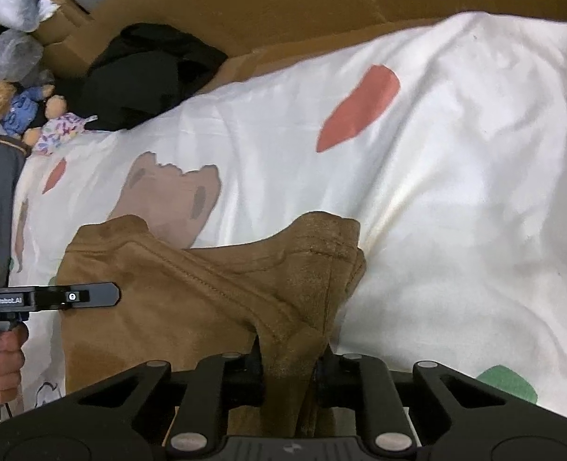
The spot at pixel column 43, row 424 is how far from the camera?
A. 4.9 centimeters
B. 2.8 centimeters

A

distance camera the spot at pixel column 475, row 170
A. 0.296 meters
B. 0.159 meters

B

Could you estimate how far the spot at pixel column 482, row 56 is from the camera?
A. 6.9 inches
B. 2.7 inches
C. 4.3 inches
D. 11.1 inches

A

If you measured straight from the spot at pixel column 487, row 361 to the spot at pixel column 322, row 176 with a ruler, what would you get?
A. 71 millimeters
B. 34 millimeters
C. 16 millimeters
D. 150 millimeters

D

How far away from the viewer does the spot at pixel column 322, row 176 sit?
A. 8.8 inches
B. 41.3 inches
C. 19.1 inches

A

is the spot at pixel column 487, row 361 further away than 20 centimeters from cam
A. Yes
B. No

B

